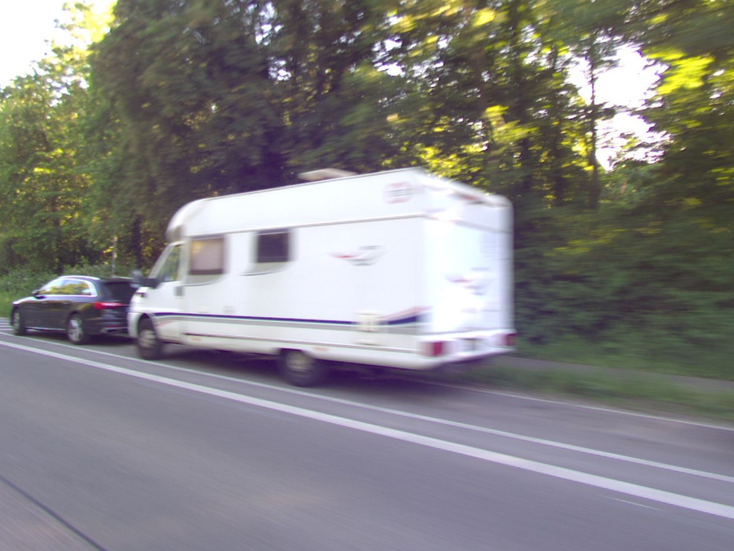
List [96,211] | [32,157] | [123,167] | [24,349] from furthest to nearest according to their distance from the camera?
[32,157]
[96,211]
[123,167]
[24,349]

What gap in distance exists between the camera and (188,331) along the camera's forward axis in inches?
348

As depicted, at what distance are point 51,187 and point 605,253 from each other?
3562 cm

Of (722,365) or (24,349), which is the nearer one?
(722,365)

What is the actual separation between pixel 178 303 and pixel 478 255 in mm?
4971

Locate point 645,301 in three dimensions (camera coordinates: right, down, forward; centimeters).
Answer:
(564, 49, 1190)

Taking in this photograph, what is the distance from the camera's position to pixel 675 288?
1078cm

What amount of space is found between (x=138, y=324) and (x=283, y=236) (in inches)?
135

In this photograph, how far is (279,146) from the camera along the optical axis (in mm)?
16602

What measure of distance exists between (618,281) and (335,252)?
23.0ft

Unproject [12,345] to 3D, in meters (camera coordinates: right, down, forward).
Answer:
(-7.23, 1.38, 11.32)

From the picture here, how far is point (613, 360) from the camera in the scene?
10.7m

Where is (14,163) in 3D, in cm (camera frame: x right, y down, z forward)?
(-2069, -633, 3223)

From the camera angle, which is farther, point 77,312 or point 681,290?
point 77,312

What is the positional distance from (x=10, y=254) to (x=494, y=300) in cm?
4061

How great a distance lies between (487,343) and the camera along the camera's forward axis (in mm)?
7446

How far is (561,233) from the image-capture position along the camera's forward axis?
39.8 feet

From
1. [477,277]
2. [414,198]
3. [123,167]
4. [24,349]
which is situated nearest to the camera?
[414,198]

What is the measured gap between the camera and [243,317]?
8.15m

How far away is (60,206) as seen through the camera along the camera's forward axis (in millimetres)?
37585

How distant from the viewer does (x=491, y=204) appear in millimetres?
7739

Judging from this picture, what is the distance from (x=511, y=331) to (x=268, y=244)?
12.1ft

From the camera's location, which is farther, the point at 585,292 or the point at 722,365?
the point at 585,292
